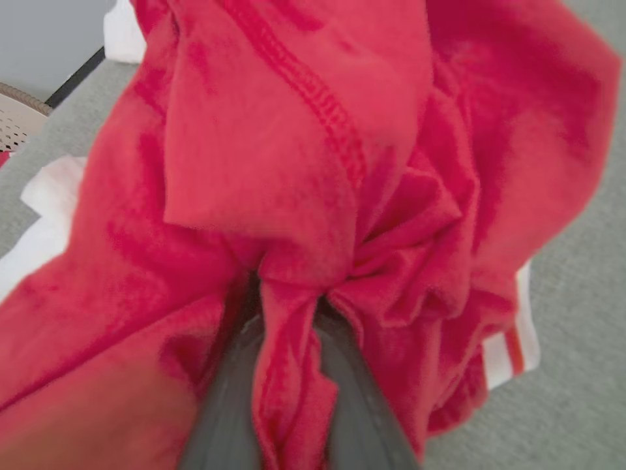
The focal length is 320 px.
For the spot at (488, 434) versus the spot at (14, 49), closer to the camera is the spot at (488, 434).
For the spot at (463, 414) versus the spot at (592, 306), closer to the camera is the spot at (463, 414).
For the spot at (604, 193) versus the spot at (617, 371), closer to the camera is the spot at (617, 371).
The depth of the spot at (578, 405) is 114 mm.
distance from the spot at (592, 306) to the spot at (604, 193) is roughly 51 mm
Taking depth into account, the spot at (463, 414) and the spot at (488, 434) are 19 mm apart.
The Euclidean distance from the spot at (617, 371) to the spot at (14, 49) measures 637 mm.
